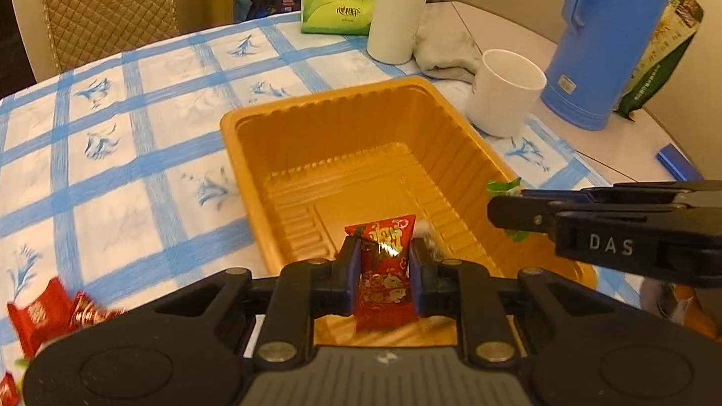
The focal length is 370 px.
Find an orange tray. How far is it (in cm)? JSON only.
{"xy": [320, 164], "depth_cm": 36.7}
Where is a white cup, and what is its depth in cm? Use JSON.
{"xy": [508, 85], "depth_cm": 39.2}
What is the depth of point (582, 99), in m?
0.492
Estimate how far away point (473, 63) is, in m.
0.521
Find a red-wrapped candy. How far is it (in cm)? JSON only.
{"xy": [383, 292], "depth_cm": 14.6}
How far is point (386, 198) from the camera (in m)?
0.354
